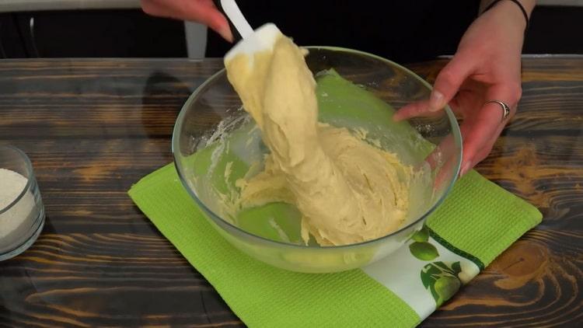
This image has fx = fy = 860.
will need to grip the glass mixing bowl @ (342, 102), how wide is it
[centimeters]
25.5 centimetres
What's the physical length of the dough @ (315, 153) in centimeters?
19.6 centimetres
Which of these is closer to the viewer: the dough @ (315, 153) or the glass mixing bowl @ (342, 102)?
the dough
